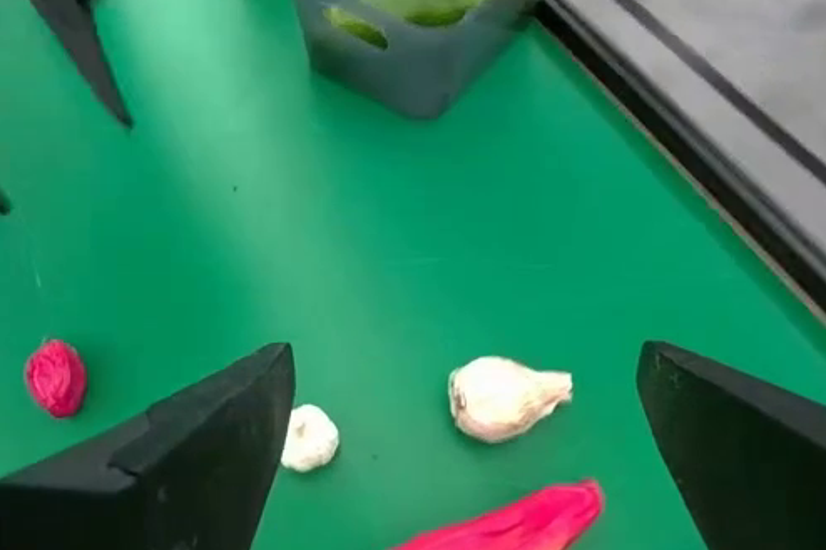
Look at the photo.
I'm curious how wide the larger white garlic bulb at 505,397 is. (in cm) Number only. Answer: 3.9
